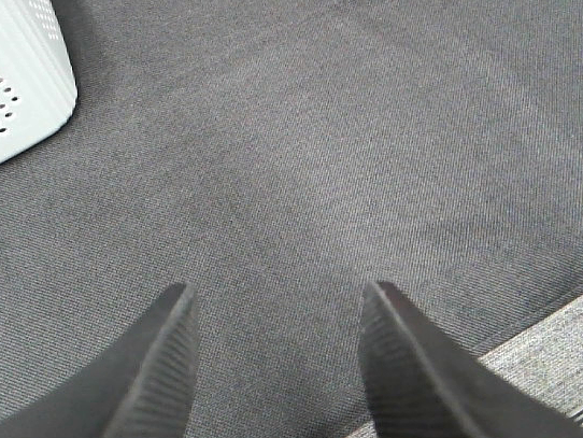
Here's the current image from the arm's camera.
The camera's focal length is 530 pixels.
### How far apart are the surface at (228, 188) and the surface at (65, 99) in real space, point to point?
About 14.2cm.

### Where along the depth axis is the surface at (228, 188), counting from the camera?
About 38.4cm.

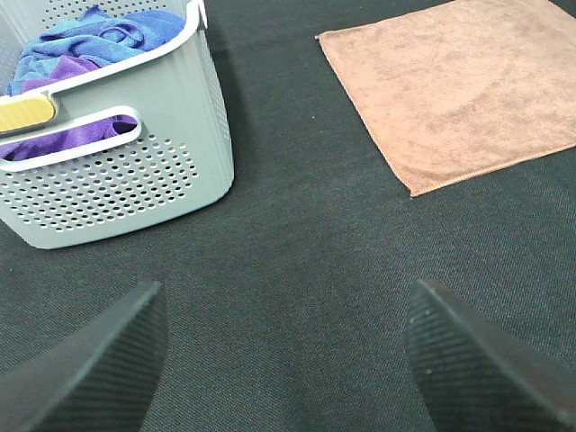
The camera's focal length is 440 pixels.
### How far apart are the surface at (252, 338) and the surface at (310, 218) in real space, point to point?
About 13.5cm.

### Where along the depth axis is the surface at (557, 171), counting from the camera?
About 44.9cm.

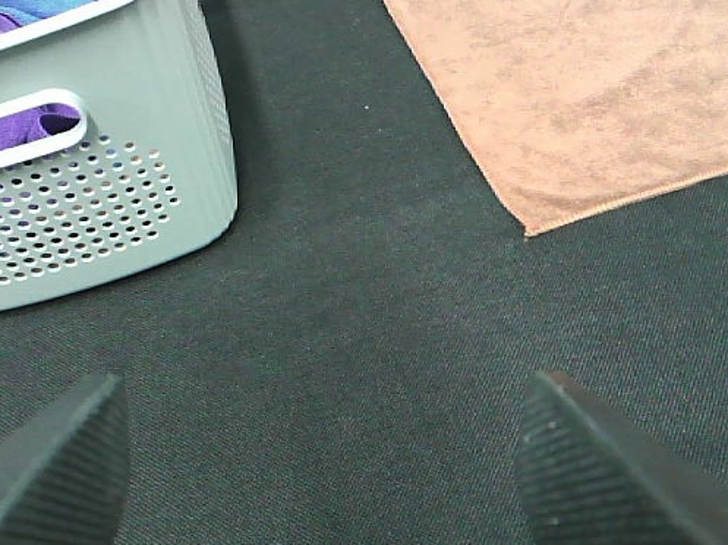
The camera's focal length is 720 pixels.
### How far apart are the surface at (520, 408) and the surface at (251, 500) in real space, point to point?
About 14.7cm.

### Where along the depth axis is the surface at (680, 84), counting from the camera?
About 52.9cm.

